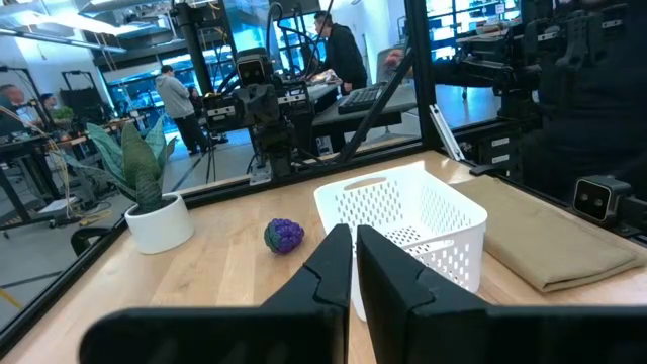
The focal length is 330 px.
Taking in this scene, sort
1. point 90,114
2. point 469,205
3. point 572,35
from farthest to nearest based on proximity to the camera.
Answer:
1. point 90,114
2. point 572,35
3. point 469,205

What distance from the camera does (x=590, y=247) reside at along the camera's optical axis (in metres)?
0.343

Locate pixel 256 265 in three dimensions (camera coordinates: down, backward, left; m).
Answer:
(0.113, -0.463, 0.099)

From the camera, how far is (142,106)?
434.2 cm

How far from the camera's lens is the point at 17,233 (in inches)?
143.10

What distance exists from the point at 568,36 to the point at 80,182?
4.376m

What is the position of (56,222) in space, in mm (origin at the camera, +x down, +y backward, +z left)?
(400, -3449, 2874)

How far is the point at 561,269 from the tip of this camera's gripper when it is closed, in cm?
31.1

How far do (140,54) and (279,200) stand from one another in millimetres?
4672

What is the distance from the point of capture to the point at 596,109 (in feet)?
2.118

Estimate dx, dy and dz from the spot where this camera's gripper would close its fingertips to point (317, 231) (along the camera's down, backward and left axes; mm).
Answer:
(54, -413, 23)

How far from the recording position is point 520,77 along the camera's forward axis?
2.504 ft

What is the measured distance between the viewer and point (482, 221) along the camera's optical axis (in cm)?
29.7

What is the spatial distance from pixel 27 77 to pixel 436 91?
4.712 meters

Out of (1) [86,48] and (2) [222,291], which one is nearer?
(2) [222,291]

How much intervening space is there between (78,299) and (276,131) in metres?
0.447

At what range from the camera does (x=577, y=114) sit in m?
0.678

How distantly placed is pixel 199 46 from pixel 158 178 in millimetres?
794

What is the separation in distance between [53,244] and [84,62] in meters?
2.426

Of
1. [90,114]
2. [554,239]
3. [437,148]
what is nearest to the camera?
[554,239]

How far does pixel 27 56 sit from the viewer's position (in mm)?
3772

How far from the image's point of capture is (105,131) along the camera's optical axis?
584 mm

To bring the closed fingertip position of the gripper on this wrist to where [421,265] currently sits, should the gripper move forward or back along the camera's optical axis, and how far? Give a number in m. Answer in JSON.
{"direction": "back", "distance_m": 0.034}

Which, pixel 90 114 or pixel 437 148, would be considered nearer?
pixel 437 148

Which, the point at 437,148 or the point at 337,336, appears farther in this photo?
the point at 437,148

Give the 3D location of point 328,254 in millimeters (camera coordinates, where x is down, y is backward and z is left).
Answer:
(17, -82, 0)

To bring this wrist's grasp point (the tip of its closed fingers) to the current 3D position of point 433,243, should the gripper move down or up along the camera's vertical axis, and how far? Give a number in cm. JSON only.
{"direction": "down", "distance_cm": 3.3}
